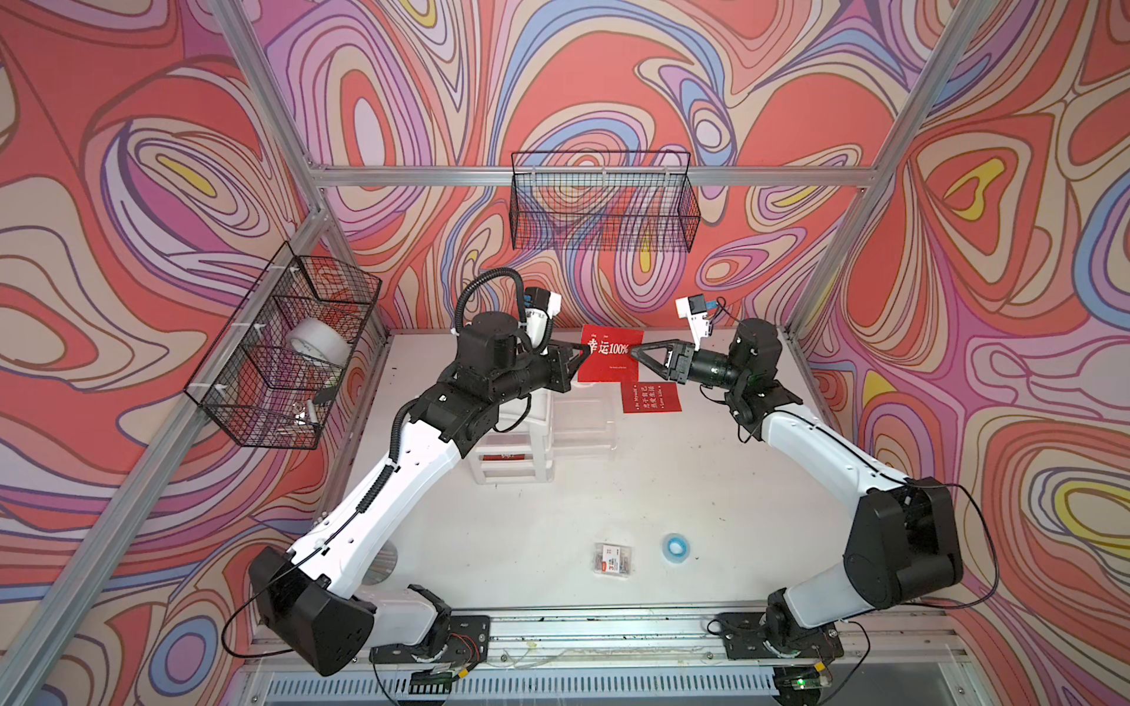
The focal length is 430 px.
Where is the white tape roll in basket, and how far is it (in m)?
(308, 336), 0.767 m
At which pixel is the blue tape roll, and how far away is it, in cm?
(677, 547), 84.8 cm
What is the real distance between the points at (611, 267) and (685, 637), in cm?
83.3
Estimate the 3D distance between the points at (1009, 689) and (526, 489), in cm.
85.1
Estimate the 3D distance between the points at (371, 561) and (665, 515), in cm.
61.9
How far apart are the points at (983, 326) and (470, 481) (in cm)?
96.0
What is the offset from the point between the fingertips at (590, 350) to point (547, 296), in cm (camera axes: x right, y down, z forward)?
-6.5, -7.3, -7.8
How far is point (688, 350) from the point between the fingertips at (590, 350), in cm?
15.4
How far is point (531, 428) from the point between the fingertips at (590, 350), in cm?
18.6
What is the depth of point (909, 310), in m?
0.840
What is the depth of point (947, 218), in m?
0.759
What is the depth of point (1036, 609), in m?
0.621
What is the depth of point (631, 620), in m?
0.782
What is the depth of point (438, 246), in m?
1.066
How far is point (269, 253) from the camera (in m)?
0.774
